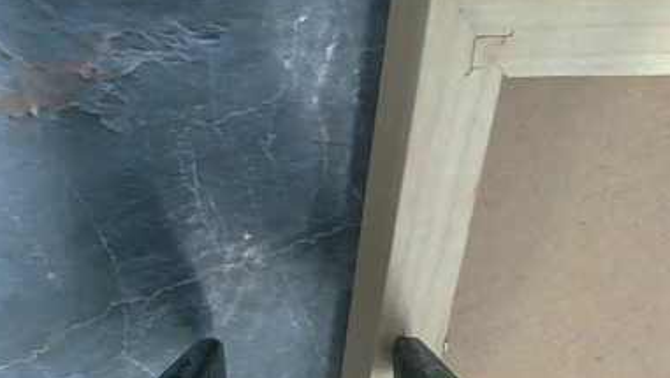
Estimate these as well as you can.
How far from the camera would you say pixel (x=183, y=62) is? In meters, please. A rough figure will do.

0.13

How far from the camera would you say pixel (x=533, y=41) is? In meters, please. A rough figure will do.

0.13

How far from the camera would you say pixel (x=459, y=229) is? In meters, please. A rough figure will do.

0.14

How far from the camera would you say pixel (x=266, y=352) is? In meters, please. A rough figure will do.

0.16

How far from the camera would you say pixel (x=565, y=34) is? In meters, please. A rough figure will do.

0.13

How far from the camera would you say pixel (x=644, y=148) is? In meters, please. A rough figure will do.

0.15

